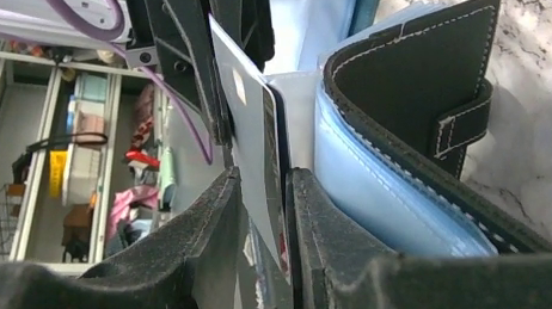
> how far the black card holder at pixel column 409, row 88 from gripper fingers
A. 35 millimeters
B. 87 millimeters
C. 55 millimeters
C
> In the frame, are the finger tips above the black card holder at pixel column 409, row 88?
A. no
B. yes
A
